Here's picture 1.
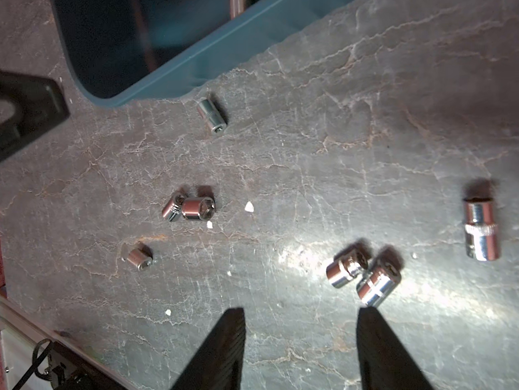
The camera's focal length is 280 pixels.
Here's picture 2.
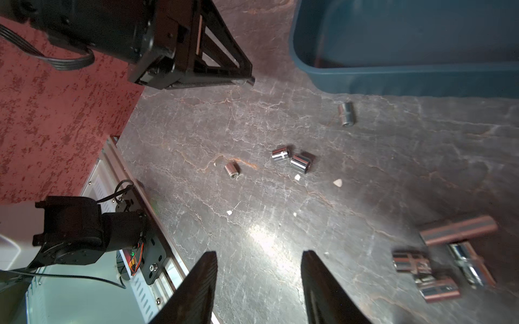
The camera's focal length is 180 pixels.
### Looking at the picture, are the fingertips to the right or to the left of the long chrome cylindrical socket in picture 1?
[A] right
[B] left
B

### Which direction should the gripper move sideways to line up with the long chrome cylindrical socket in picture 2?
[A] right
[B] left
A

